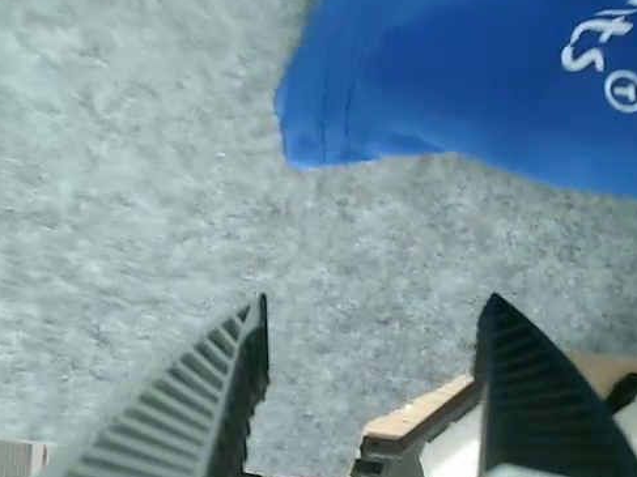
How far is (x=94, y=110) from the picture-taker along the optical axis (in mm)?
176

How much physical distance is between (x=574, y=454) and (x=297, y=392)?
15.6 cm

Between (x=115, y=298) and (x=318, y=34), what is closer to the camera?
(x=318, y=34)

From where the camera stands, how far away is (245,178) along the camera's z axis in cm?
18.9

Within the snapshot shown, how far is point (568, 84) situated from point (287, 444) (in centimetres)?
17.0

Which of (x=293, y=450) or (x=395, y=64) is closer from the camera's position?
(x=395, y=64)

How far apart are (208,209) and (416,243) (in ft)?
0.234

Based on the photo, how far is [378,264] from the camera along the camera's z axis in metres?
0.206

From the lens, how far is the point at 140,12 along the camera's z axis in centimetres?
16.4

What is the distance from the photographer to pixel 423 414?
24.4 cm

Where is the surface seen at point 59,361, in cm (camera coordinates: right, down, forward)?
(-9.4, 4.4, 21.6)

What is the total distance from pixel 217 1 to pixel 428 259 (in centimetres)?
10.8

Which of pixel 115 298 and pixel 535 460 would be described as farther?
pixel 115 298

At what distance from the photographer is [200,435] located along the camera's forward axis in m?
0.089

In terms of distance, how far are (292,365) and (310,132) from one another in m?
0.091

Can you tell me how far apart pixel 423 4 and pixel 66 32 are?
101mm

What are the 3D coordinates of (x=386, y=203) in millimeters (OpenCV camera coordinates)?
(23, -12, 196)

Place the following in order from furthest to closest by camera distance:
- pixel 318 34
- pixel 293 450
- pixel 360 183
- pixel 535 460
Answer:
pixel 293 450 → pixel 360 183 → pixel 318 34 → pixel 535 460

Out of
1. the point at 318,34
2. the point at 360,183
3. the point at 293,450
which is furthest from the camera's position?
the point at 293,450

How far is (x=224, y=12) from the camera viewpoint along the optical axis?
0.166 m

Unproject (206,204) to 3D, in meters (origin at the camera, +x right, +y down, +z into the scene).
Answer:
(-0.037, -0.011, 0.192)

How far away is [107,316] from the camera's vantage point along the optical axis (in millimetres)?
209

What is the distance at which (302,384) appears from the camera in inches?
9.00
